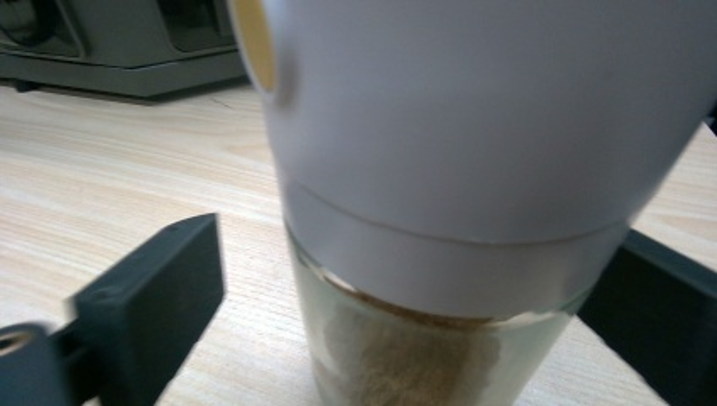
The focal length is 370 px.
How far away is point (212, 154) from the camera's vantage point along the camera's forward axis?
247mm

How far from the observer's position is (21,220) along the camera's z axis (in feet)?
0.640

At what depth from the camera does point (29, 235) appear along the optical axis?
18.6cm

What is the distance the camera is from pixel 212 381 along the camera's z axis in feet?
0.414

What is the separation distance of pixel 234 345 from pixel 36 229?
0.137 metres

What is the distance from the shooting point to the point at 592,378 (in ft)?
0.430

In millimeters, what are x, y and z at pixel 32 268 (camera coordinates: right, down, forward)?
(-151, 30, 169)

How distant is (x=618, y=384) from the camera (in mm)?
130

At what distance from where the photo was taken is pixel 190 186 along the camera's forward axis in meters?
0.218

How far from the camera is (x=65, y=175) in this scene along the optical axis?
0.753 feet

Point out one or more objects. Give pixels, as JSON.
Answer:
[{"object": "jar", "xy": [457, 170]}]

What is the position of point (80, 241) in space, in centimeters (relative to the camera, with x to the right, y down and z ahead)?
(-13.9, 1.9, 18.3)
